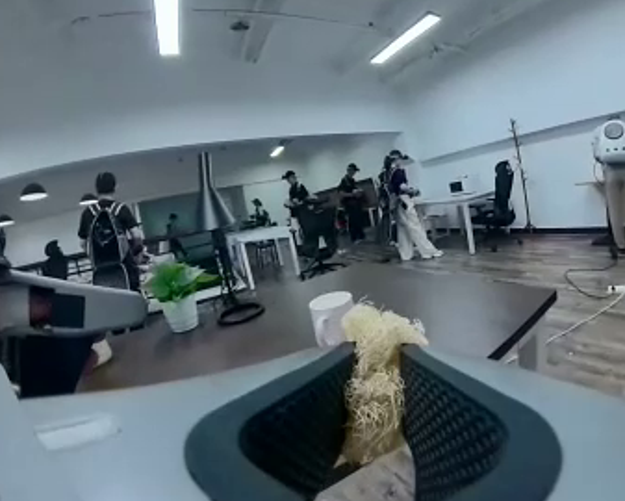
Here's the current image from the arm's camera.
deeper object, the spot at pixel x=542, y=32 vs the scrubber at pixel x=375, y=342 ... The spot at pixel x=542, y=32
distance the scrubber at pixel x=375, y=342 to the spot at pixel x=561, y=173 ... 12.8 feet
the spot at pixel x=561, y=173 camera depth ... 8.1 feet
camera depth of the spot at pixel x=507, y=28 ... 7.8 feet
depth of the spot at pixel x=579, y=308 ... 4.4 feet
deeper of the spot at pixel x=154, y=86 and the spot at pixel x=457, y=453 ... The spot at pixel x=154, y=86
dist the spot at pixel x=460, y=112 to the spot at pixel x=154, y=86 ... 14.7 feet
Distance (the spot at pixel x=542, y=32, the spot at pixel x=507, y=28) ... 1.7 feet
